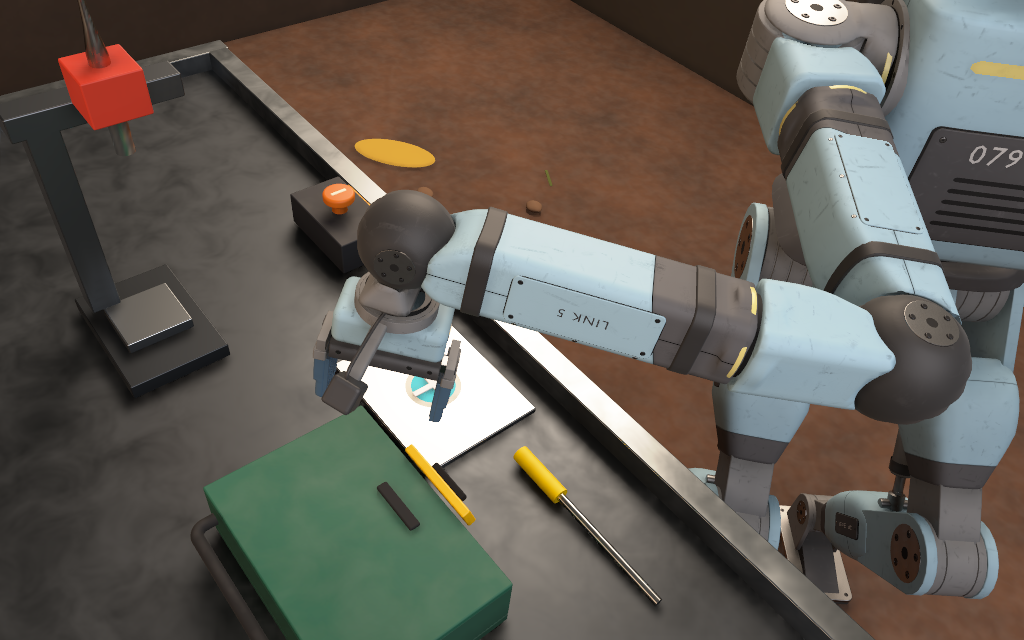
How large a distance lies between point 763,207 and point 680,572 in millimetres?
675

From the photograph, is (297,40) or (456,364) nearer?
(456,364)

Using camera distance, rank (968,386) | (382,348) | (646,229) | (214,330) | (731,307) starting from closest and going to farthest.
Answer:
(731,307) → (382,348) → (214,330) → (968,386) → (646,229)

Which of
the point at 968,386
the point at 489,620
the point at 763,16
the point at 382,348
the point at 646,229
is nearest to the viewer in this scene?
the point at 382,348

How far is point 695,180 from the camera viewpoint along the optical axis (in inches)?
112.49

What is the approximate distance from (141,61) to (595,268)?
1.153 m

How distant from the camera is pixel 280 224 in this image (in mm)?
1207

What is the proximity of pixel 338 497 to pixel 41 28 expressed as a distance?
272.5 cm

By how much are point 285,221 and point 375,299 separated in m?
0.622

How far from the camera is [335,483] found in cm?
82.2

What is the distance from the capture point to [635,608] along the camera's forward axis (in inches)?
32.75

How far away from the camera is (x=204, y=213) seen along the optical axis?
1.211m

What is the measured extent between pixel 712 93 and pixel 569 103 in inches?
23.58

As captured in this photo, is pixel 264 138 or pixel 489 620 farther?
pixel 264 138

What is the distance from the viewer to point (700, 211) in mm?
2734

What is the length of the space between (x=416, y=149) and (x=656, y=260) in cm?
231.8

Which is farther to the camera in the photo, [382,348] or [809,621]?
[809,621]

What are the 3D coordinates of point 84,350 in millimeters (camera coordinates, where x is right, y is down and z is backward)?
(-522, 37, -1011)

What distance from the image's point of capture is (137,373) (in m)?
0.967

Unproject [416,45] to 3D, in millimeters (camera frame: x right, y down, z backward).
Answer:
(-389, -1119, -3379)

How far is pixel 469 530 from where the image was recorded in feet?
2.884

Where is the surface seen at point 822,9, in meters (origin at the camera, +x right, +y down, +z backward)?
(0.329, -0.329, -0.878)

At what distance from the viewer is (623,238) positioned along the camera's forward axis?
2602 millimetres
